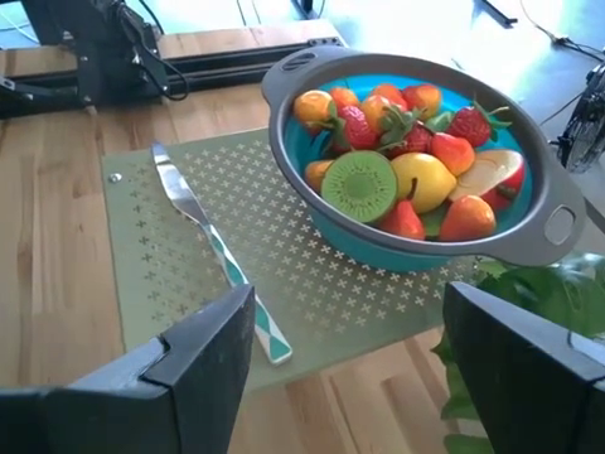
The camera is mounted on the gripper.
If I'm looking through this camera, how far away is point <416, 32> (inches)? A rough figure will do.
About 101 inches
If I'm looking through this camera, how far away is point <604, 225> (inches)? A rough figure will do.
About 67 inches
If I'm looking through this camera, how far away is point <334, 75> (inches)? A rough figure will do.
About 13 inches
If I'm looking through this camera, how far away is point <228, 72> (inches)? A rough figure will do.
About 27 inches
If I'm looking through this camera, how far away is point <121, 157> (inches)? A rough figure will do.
About 14 inches
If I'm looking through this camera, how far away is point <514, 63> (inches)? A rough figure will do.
About 95 inches
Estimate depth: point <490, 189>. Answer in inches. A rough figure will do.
About 11 inches
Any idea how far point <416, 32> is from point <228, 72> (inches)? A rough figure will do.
About 90 inches
